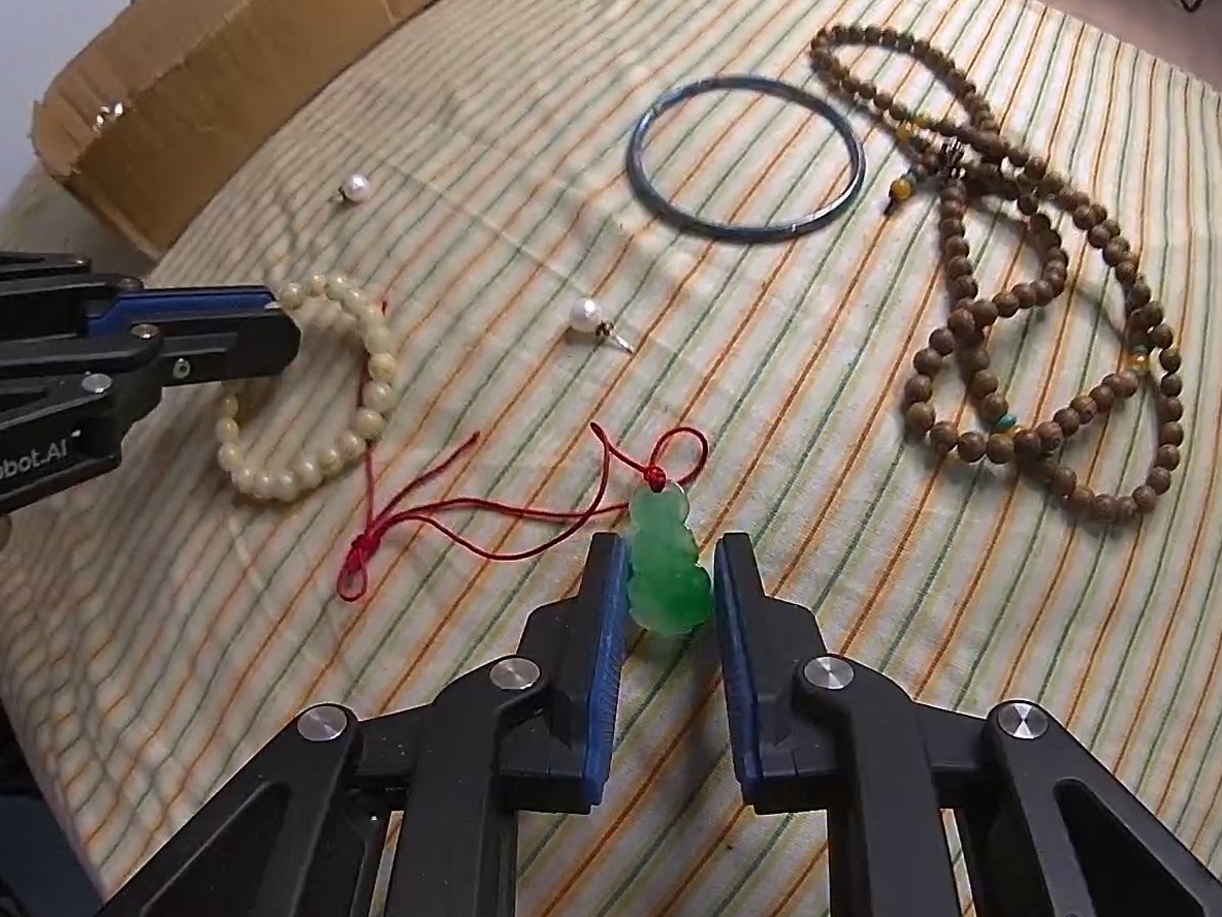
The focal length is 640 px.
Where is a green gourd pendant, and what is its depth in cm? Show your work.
Pixel: (671, 560)
Endpoints: (661, 490), (674, 638)
Size in pixels = sqrt((674 - 661)^2 + (638 - 490)^2) = 149 px
Physical size ≈ 3.0 cm
Distance from the camera = focal length * physical size / size in pixels = 640 * 3.0 / 149 = 12.9 cm
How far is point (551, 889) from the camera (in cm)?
9.9
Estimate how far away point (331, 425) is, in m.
0.152
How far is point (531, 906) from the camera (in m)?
0.098
